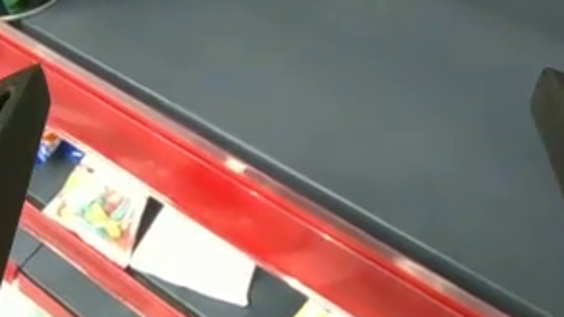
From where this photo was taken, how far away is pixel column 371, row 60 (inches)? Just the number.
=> 11.9
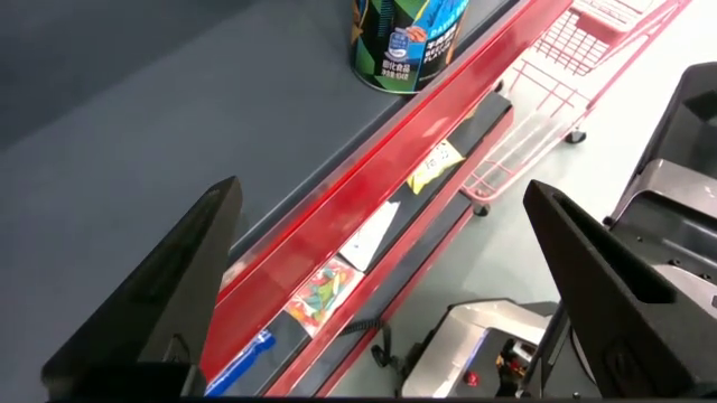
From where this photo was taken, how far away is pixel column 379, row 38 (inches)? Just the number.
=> 8.1
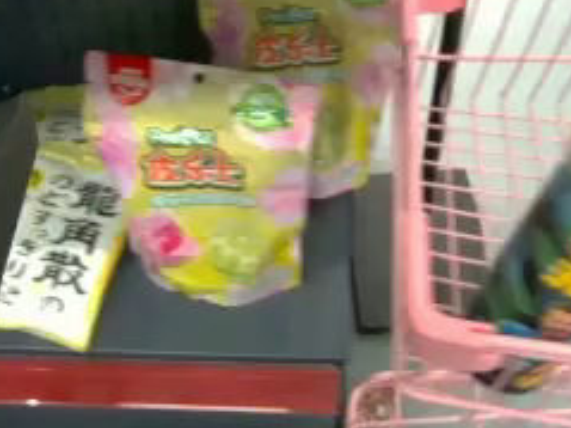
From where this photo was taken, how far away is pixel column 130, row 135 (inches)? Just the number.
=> 22.4
